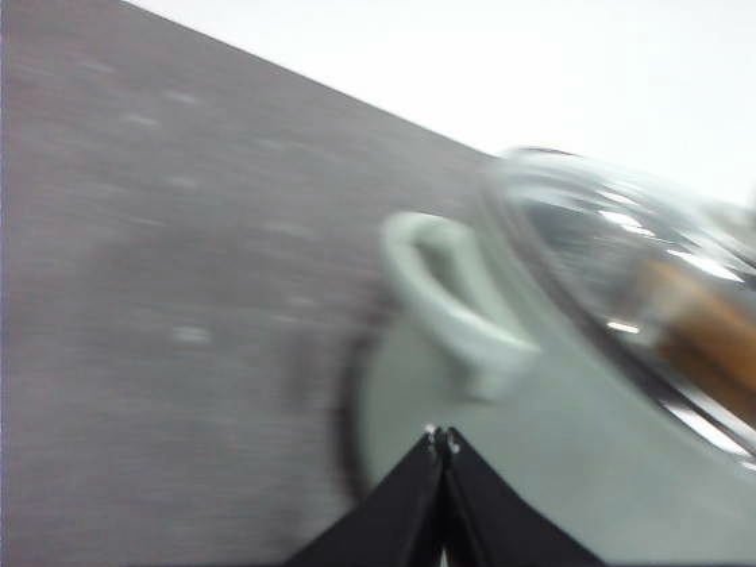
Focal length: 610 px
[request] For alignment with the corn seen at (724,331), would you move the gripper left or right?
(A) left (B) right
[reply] B
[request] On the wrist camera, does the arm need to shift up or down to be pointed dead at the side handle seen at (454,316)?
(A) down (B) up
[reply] B
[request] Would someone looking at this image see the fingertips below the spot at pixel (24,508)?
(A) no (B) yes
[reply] A
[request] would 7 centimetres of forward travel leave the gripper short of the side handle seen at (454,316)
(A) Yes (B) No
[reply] B
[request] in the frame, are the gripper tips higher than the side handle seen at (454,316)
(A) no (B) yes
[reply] A
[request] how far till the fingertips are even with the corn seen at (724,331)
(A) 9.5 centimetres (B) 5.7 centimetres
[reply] A
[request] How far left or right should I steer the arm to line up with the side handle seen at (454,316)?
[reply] 0.4 centimetres right
